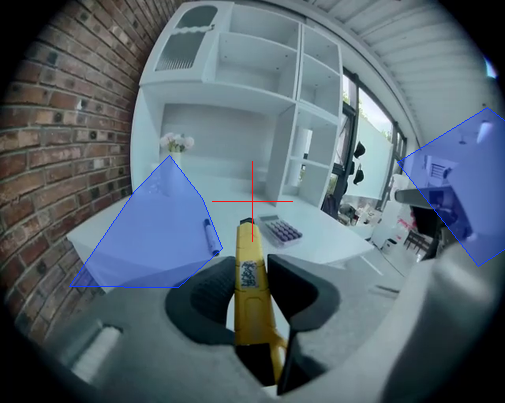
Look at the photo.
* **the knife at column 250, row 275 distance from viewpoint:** 3.7 inches.
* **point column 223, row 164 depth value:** 29.8 inches.
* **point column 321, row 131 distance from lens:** 24.0 inches.
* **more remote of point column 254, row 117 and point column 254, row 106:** Point column 254, row 117.
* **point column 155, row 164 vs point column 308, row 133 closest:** Point column 155, row 164.
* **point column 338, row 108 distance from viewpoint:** 18.3 inches.
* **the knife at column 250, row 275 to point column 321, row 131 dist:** 32.4 inches.
